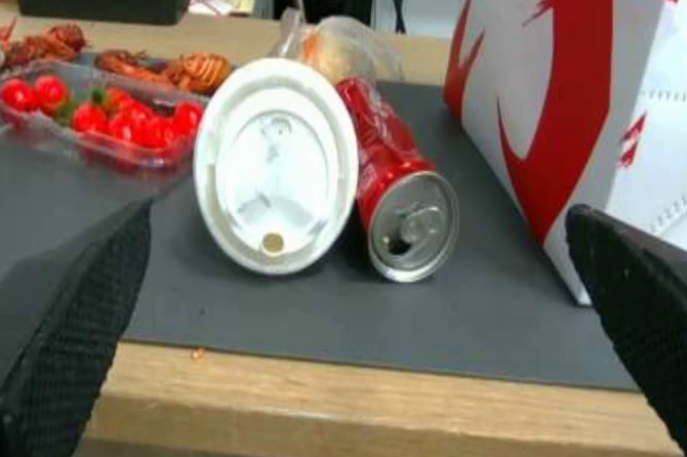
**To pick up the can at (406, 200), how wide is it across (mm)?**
42mm.

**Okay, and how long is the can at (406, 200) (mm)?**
125mm.

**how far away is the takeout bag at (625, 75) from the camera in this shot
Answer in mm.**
245mm.

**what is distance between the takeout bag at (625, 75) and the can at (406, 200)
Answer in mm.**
117mm.

